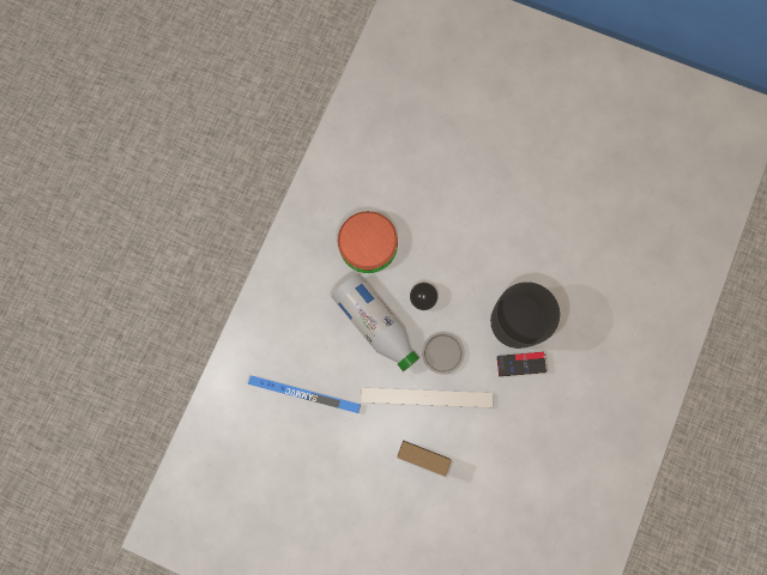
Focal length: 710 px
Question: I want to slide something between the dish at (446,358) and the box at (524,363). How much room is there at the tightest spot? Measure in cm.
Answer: 4.6 cm

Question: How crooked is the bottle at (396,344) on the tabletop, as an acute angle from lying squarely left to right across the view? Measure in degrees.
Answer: 51 deg

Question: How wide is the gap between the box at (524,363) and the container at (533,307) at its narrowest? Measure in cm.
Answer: 0.7 cm

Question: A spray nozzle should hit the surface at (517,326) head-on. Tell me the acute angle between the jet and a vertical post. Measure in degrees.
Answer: 0 deg

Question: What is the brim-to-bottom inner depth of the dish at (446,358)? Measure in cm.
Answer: 0.8 cm

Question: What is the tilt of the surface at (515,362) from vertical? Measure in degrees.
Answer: 90 deg

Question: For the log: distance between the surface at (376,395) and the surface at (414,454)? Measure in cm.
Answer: 9.9 cm

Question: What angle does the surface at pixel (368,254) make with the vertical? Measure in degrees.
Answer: 90 deg

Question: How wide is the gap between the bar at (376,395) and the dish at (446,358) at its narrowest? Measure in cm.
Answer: 2.3 cm

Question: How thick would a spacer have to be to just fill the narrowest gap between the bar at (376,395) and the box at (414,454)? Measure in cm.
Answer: 4.9 cm

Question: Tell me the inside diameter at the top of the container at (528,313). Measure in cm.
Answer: 8.0 cm

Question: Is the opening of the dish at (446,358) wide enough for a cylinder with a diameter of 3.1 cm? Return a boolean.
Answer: True

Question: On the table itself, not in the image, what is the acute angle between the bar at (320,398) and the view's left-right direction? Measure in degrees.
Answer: 15 deg

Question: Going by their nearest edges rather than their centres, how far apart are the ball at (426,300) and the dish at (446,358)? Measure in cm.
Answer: 3.5 cm

